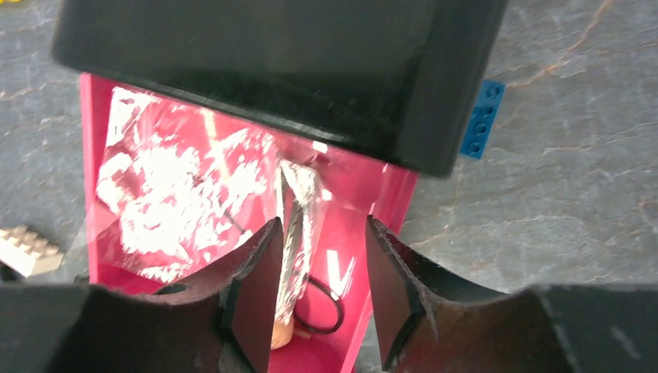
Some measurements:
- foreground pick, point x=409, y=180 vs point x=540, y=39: point x=409, y=180
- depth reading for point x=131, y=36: 5.3 inches
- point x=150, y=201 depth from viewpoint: 8.0 inches
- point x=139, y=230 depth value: 8.2 inches
